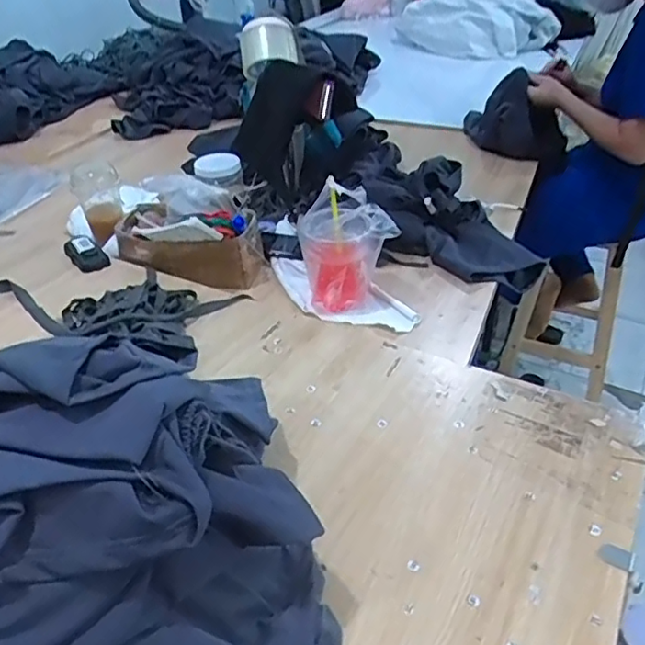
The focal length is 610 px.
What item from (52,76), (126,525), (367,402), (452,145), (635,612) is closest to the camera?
(126,525)

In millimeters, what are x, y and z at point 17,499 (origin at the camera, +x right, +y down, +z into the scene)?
(-210, 122, 418)

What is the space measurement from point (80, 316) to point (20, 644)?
0.535 m

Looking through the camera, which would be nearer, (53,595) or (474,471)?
(53,595)

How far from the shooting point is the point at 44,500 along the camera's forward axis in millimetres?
427

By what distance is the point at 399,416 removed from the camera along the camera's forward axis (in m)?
0.717

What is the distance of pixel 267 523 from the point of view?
18.84 inches

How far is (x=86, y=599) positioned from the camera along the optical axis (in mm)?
427

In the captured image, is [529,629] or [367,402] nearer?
[529,629]

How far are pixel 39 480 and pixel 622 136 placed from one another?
126.7cm

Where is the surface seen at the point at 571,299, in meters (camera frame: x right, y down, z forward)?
(0.726, -0.066, 1.771)

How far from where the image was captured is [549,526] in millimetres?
591

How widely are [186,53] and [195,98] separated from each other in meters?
0.161

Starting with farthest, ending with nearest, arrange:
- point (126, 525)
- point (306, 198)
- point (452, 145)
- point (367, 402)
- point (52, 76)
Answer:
point (52, 76)
point (452, 145)
point (306, 198)
point (367, 402)
point (126, 525)

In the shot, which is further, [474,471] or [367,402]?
[367,402]

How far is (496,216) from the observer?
120.4cm

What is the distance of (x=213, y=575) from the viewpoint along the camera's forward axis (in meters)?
0.484

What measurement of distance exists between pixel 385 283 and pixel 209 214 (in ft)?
1.021

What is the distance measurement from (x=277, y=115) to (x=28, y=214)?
1.899ft

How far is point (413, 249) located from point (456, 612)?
0.685 metres

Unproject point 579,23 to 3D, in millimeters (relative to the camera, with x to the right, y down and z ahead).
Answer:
(911, -1061, 2153)

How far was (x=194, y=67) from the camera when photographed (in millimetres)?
1750

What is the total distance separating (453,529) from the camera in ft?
1.940
